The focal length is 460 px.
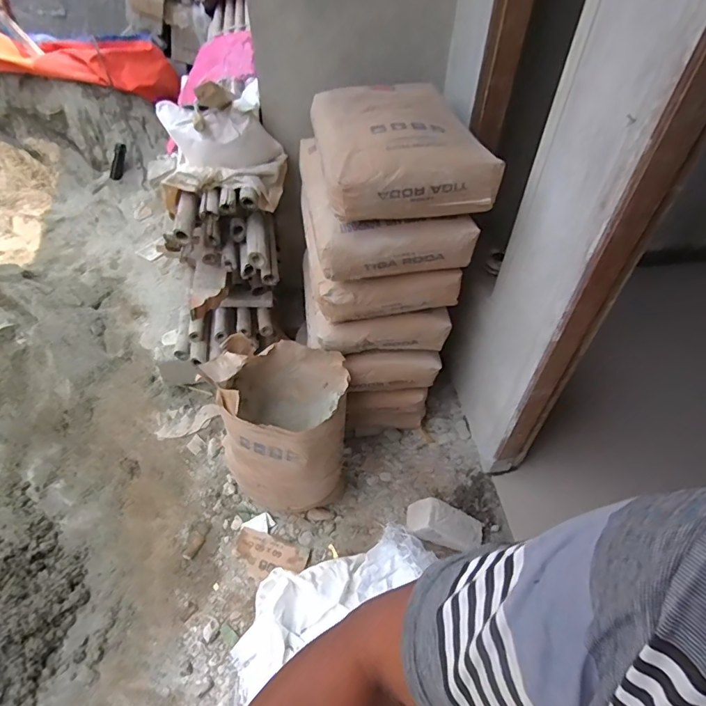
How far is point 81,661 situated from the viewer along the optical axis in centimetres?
127.6

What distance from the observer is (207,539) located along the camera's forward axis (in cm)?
142.7

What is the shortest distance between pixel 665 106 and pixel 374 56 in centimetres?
97.7

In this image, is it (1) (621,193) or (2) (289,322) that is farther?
(2) (289,322)

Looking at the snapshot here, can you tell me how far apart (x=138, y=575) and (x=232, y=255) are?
1.015 metres

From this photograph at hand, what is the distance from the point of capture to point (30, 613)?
133.0cm

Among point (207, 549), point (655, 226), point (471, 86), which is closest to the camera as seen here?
point (655, 226)

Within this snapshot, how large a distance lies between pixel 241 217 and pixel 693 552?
140.0 cm

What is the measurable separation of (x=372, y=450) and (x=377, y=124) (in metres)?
0.989

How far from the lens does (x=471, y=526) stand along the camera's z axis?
1354 mm

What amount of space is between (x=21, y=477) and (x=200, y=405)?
0.675 m

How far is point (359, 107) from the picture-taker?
1.082 meters

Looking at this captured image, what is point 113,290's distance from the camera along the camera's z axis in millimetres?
2187

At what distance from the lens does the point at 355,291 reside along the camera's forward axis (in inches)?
43.77

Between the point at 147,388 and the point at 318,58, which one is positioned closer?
the point at 318,58

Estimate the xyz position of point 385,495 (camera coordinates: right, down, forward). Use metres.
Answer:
(0.101, 0.446, 1.442)

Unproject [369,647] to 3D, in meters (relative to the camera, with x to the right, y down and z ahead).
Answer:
(0.011, 0.195, 0.305)

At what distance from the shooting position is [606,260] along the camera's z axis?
835 mm

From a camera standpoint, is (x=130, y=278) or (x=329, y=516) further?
(x=130, y=278)

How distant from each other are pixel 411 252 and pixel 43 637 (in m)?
1.479

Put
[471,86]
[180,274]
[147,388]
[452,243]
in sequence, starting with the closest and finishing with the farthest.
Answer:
[452,243], [471,86], [147,388], [180,274]

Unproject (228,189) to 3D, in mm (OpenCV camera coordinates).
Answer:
(-368, -484, 1364)

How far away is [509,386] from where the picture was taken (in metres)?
1.240
